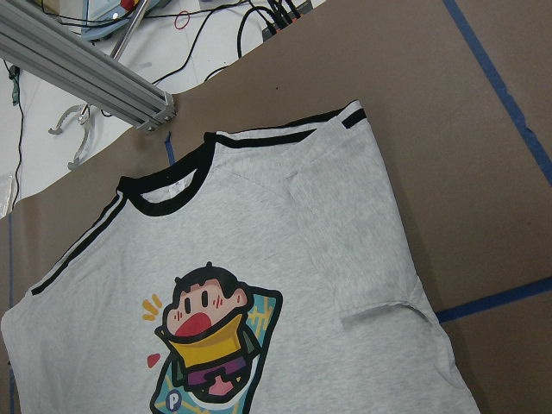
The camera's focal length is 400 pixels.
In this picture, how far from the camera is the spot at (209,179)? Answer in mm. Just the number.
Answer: 532
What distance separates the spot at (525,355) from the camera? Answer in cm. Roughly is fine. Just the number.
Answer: 33
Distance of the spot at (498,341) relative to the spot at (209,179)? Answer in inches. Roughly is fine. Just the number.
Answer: 15
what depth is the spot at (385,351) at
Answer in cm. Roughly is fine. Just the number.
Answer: 38
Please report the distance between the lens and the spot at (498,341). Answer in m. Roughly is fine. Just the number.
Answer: 0.34
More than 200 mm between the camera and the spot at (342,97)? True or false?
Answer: True.
